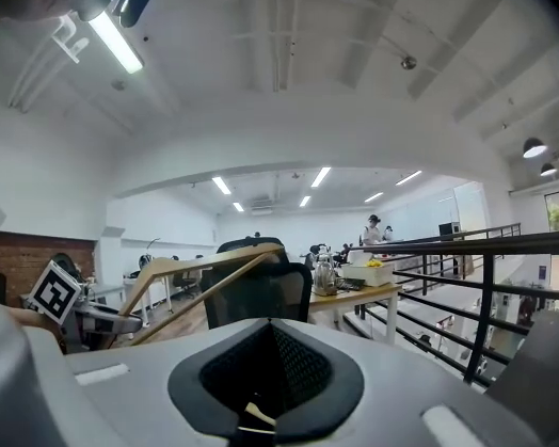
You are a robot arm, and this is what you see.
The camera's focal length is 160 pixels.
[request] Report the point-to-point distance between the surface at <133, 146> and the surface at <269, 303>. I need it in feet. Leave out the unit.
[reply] 10.5
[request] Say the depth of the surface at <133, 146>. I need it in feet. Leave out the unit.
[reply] 6.6
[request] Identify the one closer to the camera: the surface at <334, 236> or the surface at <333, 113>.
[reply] surface at <333, 113>
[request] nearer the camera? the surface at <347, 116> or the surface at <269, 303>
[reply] surface at <269, 303>
